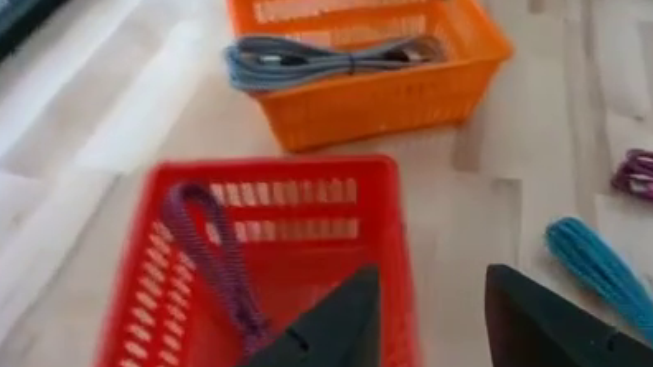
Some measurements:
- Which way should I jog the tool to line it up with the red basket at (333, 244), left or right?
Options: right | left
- left
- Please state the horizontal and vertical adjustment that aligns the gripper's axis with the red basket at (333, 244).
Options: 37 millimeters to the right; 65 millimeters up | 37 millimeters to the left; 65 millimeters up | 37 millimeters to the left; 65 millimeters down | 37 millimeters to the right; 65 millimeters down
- 37 millimeters to the left; 65 millimeters down
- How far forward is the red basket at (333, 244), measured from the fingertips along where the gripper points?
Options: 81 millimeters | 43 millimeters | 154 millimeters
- 154 millimeters
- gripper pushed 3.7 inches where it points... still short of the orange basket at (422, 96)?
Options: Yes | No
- Yes
